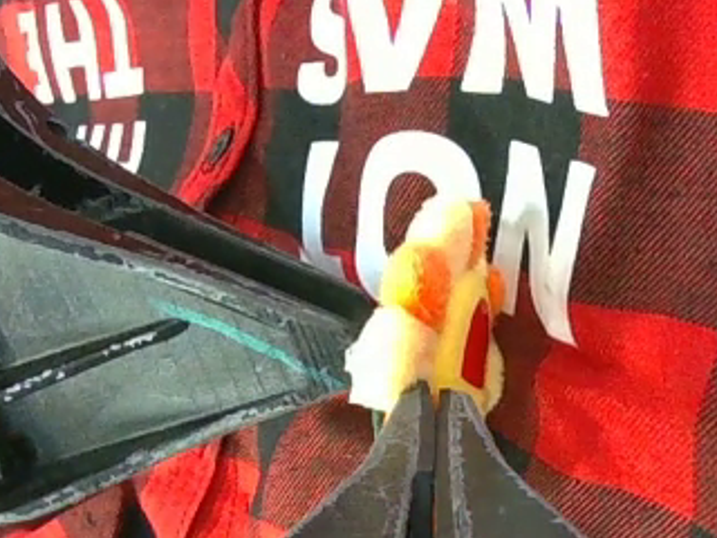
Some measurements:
**Question:** Is the point at (610, 292) at a shallower depth than the point at (370, 12)?
**Answer:** yes

**Question:** Camera-to-point at (122, 370) range?
**Answer:** around 17.1 cm

**Question:** Now determine: the point at (464, 205) or the point at (505, 485), which is farther from the camera?
**Answer:** the point at (464, 205)

**Question:** Looking at this photo, what's the depth of the point at (153, 458)?
**Answer:** around 17.3 cm

**Question:** Estimate the distance from the camera to the point at (390, 180).
**Answer:** around 19.4 cm

